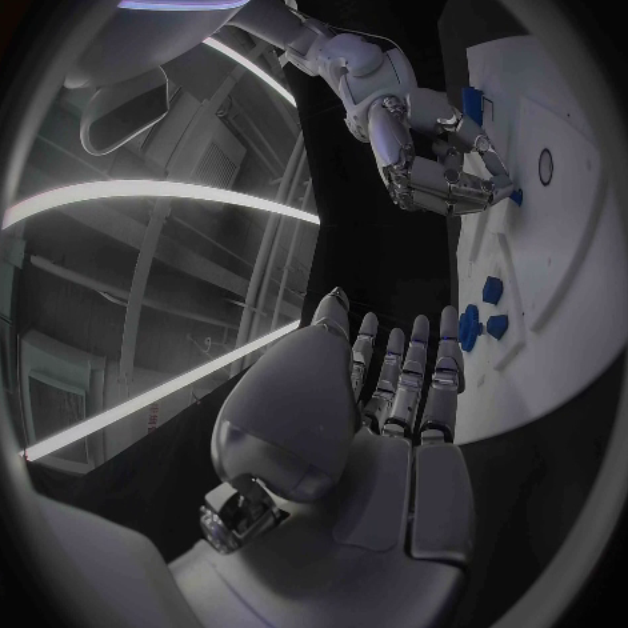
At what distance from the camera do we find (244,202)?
58.05 inches

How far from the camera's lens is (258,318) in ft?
7.52

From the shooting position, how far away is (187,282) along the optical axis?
1.89 metres

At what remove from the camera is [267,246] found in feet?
7.47

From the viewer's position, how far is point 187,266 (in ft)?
5.46

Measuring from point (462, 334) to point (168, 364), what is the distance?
110.23 inches

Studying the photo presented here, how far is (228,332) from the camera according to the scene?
249.5cm

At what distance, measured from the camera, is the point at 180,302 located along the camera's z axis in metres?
1.85

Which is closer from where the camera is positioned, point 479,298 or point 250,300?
point 479,298

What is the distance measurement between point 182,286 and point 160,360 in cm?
85.7

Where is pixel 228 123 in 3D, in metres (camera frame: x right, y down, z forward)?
(-1.174, -2.084, 1.815)

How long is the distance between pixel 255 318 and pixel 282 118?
2.67 metres

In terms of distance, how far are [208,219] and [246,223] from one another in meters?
0.56

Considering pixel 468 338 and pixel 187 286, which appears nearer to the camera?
pixel 468 338

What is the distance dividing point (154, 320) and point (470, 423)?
2.66 m

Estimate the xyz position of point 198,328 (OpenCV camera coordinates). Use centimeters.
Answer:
(-157.8, 16.0, 219.2)

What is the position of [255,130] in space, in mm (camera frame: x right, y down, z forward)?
(-879, -2187, 2107)

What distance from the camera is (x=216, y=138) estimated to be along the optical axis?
5.512 feet

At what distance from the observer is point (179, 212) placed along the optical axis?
1.64 meters

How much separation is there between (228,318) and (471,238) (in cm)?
264.5
